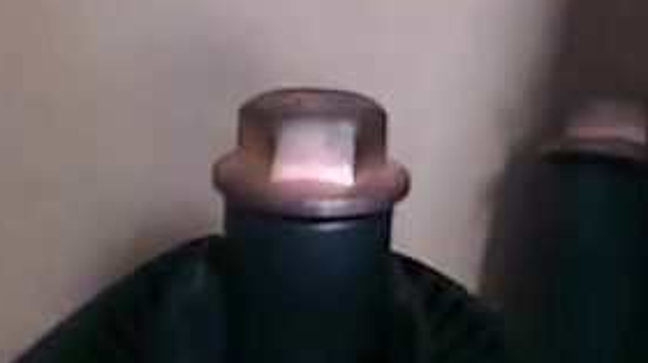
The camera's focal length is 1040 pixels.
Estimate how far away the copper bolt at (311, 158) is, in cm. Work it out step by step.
Physical size ~ 1.5 cm
Endpoints: (311, 89), (311, 216)
Apparent size = 216 - 89 = 127 px
Depth = focal length * physical size / apparent size = 1040 * 1.5 / 127 = 12.3 cm
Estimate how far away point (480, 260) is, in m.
0.16
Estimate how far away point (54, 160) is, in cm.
16.7
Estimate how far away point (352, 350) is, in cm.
12.5
